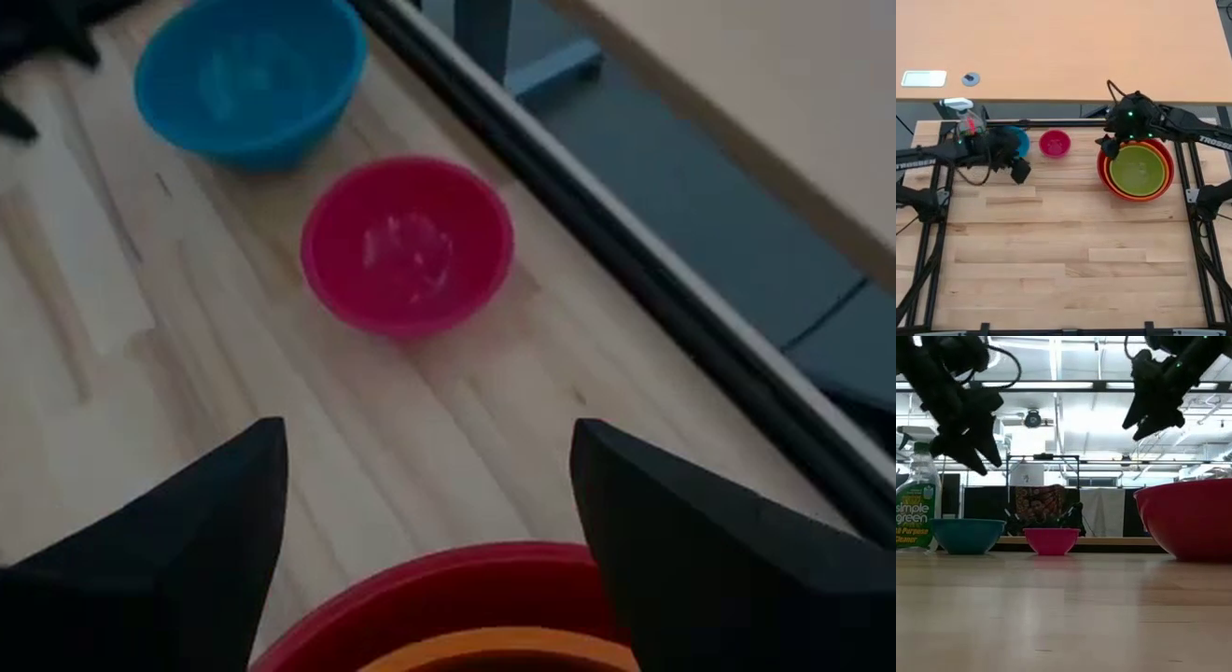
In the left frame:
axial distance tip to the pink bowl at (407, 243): 27.8 cm
